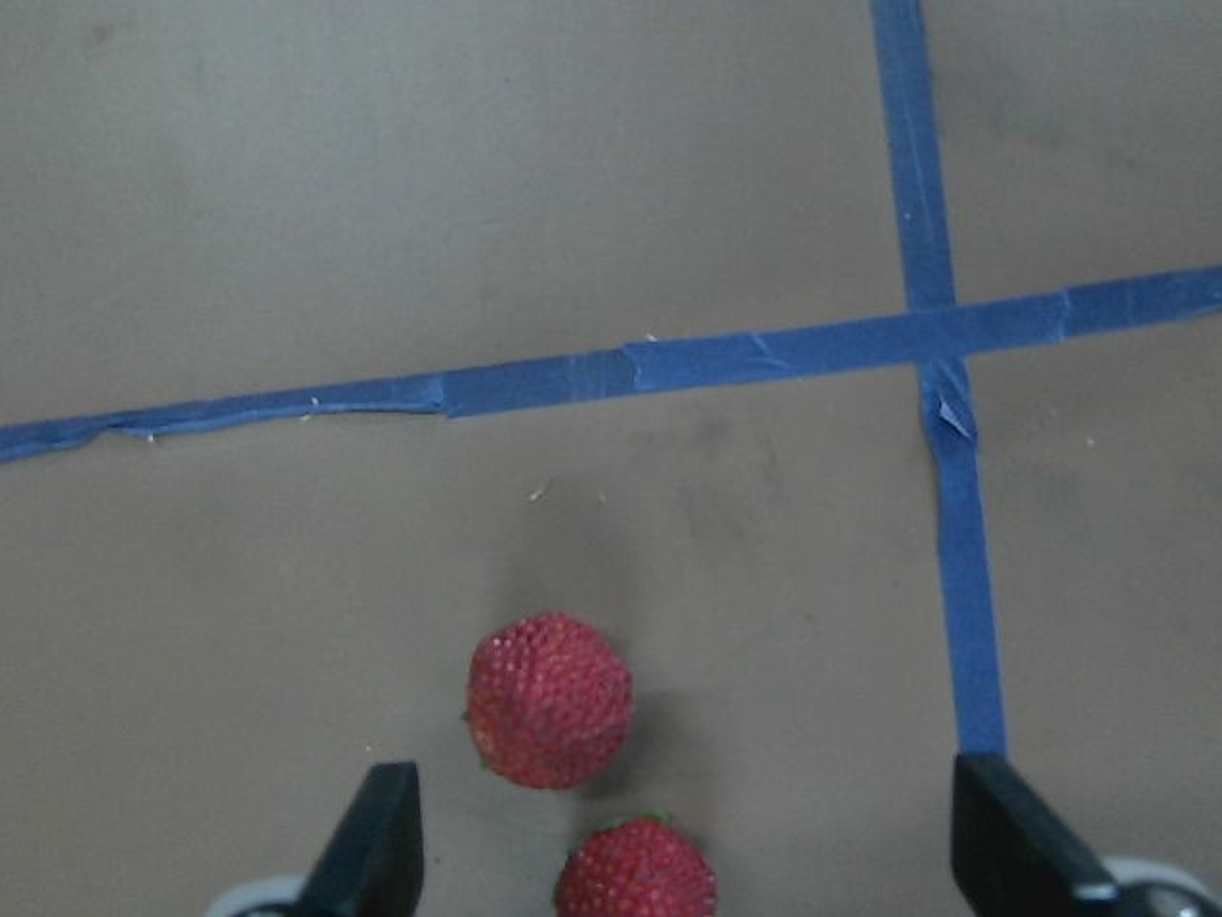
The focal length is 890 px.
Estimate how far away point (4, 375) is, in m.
0.18
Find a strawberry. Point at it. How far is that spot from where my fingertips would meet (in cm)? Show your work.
Where the fingertips would meet: pixel (681, 781), depth ≈ 16.0 cm
Strawberry: pixel (548, 688), depth ≈ 15.4 cm
Ahead = object depth − fingertip depth = 15.4 − 16.0 = -0.6 cm
Right of the fingertips ≈ -2.3 cm
Down from the fingertips ≈ -1.8 cm
Total distance = √(ahead² + right² + down²) = √((-0.6)² + (-2.3)² + (-1.8)²) = 3.0 cm
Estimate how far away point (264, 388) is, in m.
0.18
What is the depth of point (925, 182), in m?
0.18
